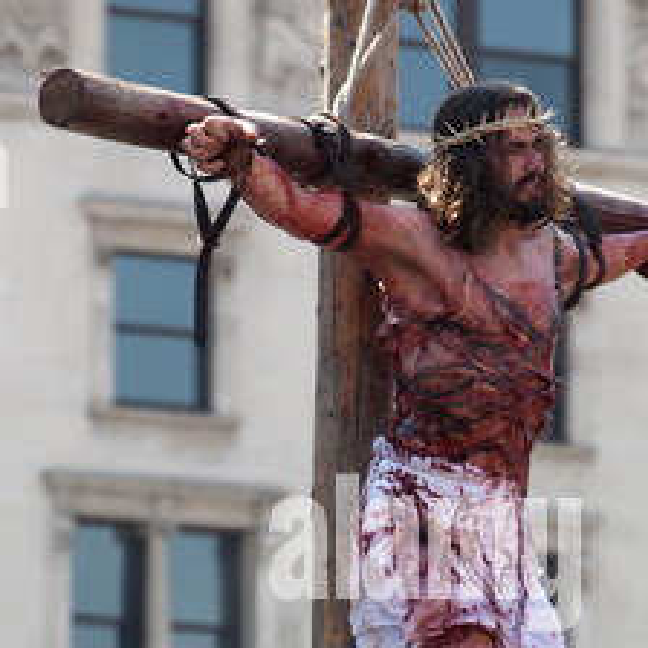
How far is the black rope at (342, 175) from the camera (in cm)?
970.3
